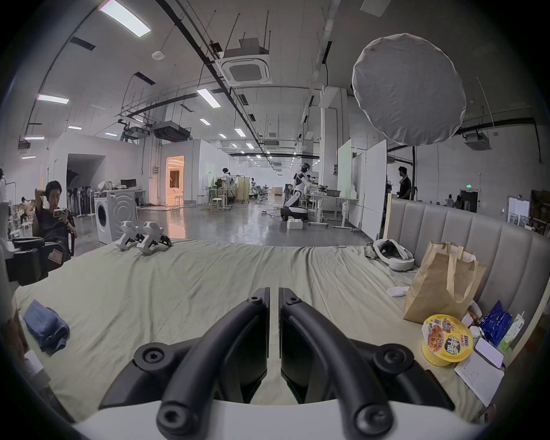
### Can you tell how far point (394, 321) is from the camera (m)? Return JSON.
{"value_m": 0.36}

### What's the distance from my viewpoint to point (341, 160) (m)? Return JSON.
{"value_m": 4.11}

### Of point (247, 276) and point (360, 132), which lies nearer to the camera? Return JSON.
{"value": "point (247, 276)"}

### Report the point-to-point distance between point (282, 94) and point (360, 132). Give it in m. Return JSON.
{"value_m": 3.59}

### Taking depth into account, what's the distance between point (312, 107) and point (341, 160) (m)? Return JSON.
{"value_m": 3.39}

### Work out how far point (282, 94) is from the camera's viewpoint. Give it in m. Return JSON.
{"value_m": 5.40}

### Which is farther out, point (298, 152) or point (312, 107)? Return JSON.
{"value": "point (298, 152)"}

